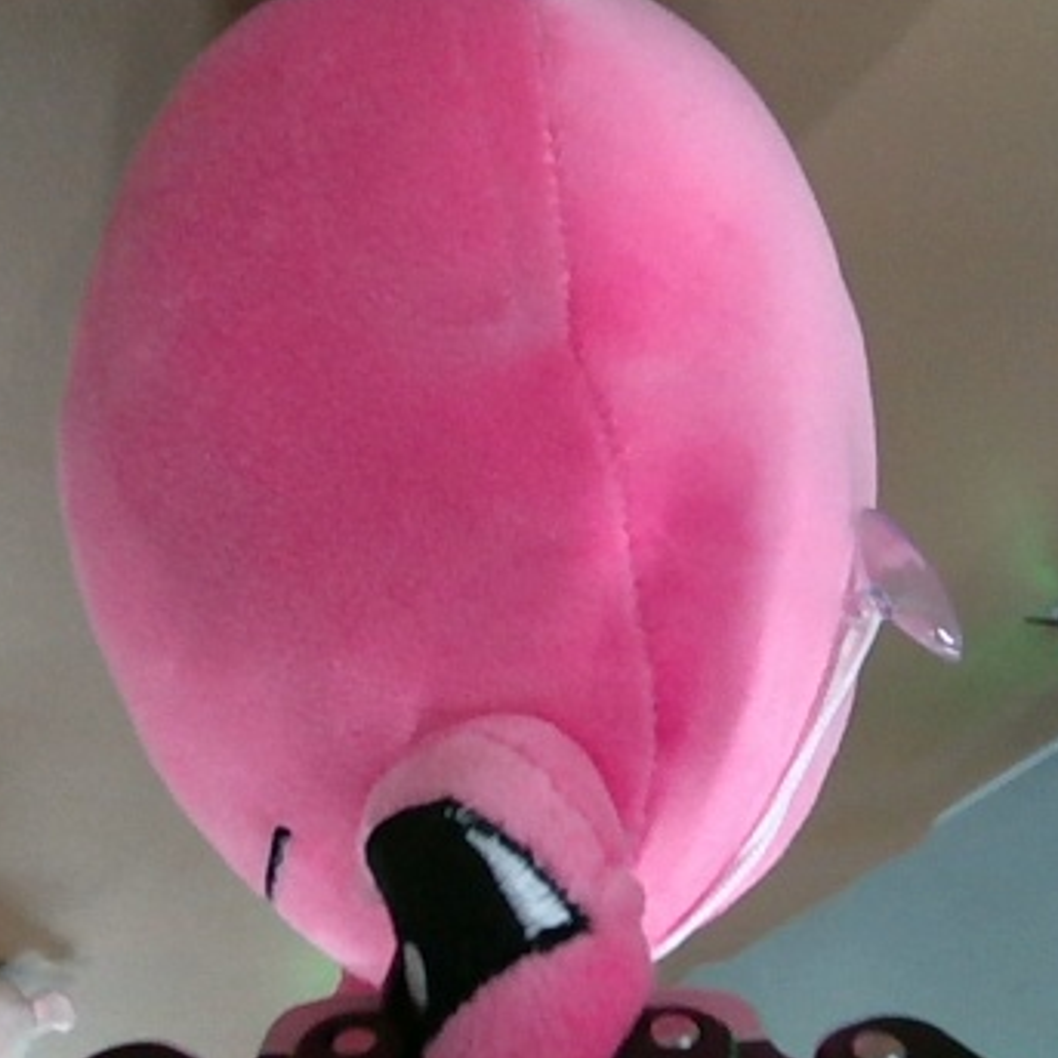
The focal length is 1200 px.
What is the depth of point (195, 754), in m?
0.170
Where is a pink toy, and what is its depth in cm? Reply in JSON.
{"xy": [473, 417], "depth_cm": 16.1}
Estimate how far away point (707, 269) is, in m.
0.176
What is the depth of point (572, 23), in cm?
18.2
